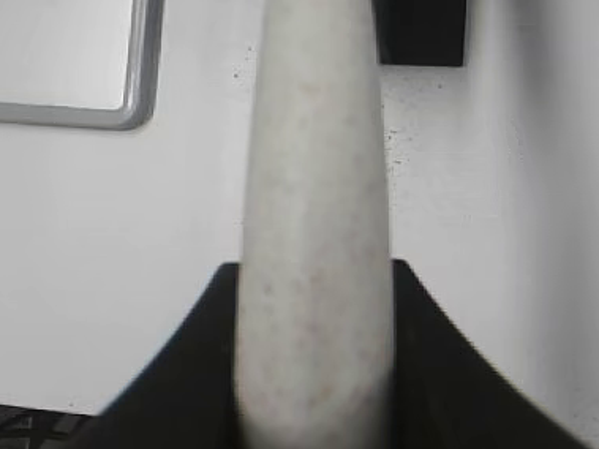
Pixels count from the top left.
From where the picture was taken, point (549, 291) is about 0.312 metres away.
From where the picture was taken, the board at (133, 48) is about 0.336 metres away.
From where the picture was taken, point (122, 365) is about 0.347 metres away.
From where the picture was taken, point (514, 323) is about 0.315 metres away.
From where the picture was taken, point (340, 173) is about 0.091 metres away.
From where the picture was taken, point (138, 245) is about 0.344 metres away.
